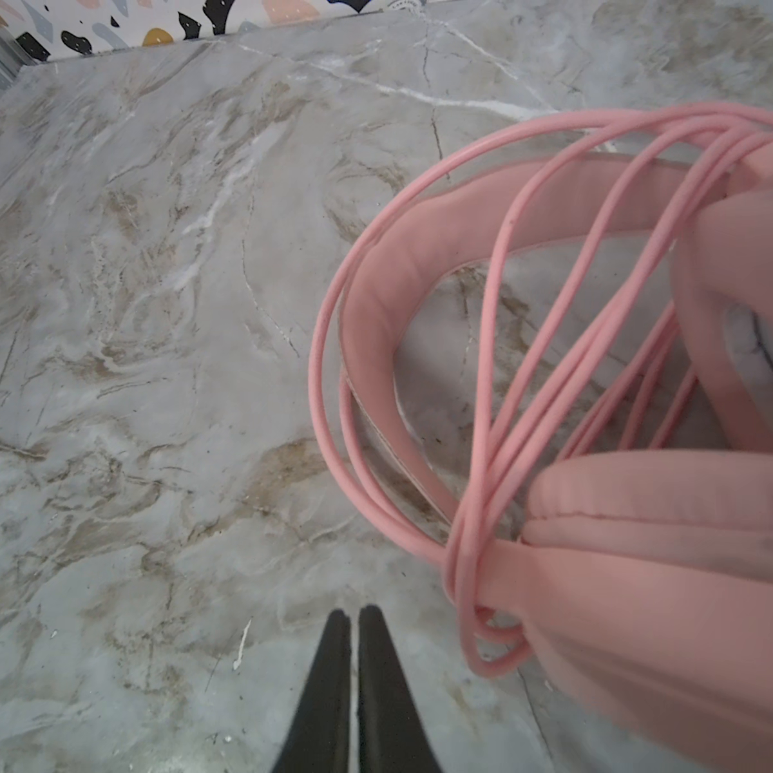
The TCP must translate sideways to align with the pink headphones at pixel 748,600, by 0.060 metres right.
